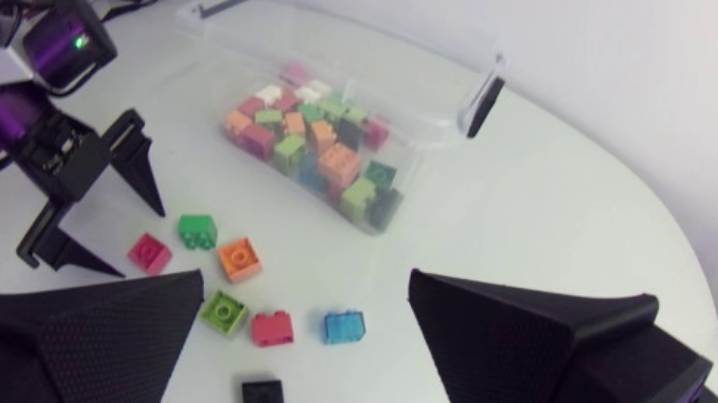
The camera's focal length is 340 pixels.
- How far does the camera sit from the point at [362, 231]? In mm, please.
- approx. 346 mm
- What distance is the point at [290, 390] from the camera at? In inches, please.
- approx. 9.7 in
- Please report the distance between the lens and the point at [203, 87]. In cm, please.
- approx. 45.4 cm
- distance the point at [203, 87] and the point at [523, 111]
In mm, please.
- approx. 532 mm
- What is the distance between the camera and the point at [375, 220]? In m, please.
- approx. 0.324 m
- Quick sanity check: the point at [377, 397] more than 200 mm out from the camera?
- yes
